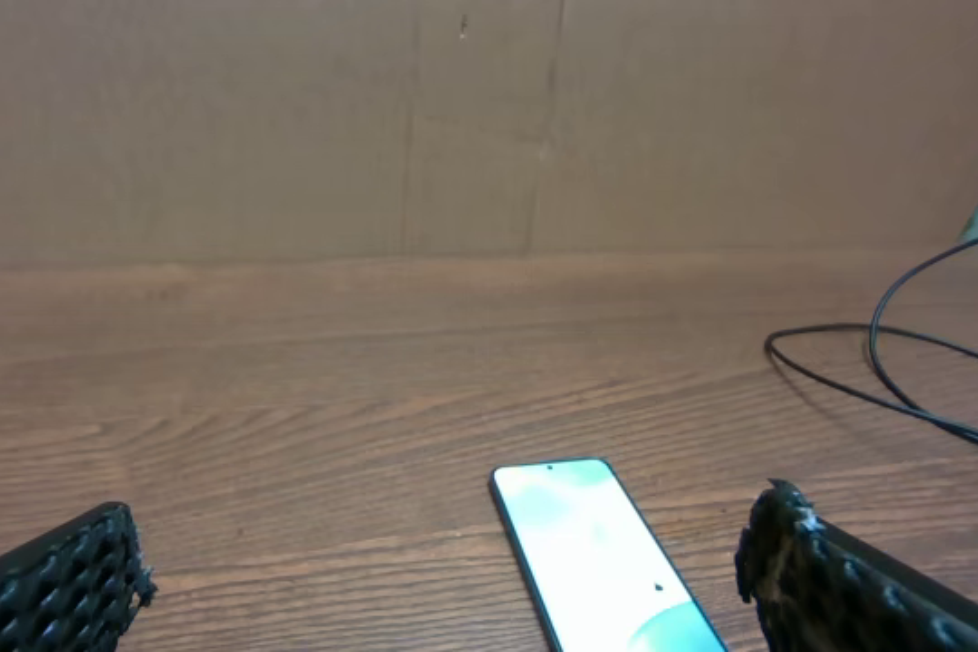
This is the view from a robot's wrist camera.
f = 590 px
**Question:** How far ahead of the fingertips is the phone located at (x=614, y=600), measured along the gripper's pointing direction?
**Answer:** 12.2 centimetres.

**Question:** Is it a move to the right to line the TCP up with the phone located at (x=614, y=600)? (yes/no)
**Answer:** Yes.

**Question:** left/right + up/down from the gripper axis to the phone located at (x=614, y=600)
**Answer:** 9.0 centimetres to the right; 16.6 centimetres down.

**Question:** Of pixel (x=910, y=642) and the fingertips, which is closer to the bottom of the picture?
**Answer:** Pixel (x=910, y=642).

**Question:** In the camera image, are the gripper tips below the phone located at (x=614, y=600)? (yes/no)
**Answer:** No.

